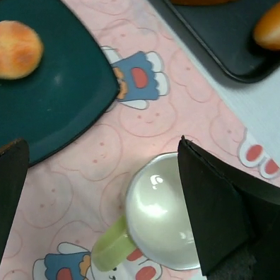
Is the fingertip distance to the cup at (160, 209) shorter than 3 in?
No
